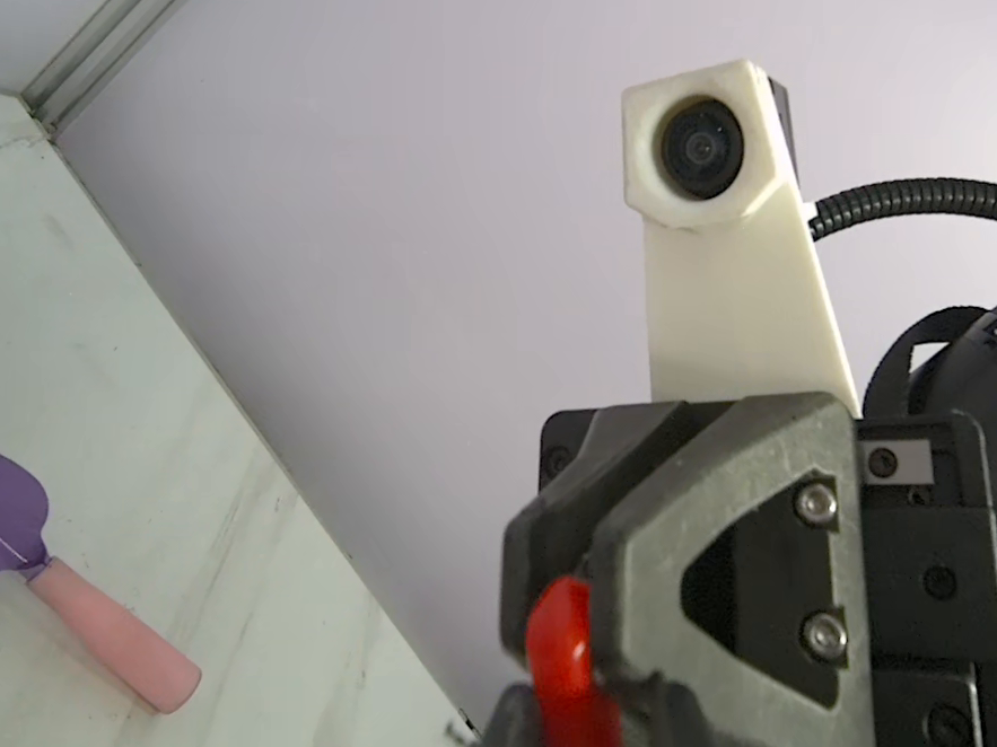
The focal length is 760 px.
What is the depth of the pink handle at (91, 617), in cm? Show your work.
Real size: about 10.0 cm
Opposite edges: (39, 573), (189, 698)
Size in the image = sqrt((189 - 39)^2 + (698 - 573)^2) = 195 px
Distance = focal length * real size / size in the image = 760 * 10.0 / 195 = 39.0 cm
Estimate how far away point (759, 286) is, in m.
0.175
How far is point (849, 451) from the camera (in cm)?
15.1
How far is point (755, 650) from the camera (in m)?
0.138
